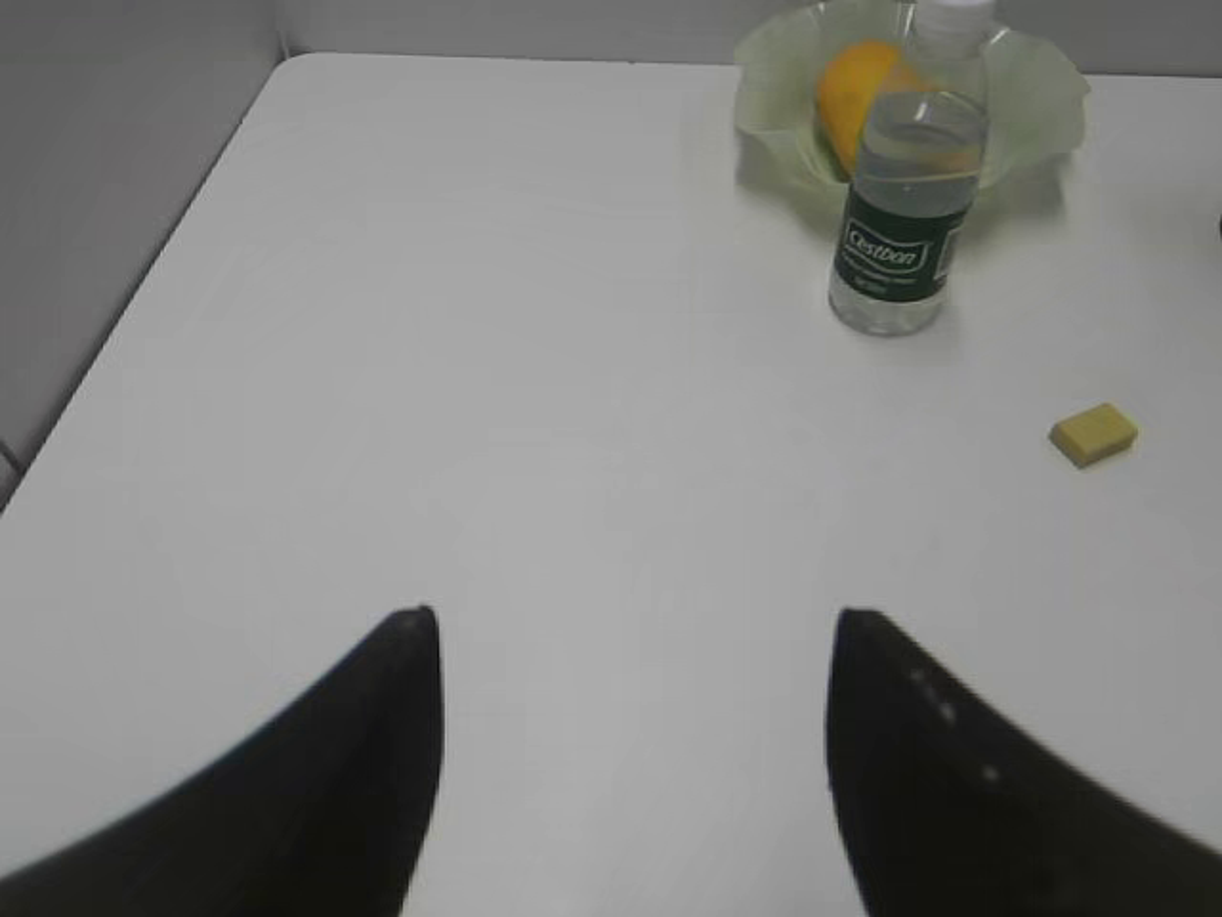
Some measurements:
Q1. how long is the eraser
A1. It's about 3.6 centimetres long.

Q2. How broad is the eraser?
A2. About 2.3 centimetres.

Q3. Find the depth of the eraser.
A3. 43.4 centimetres or so.

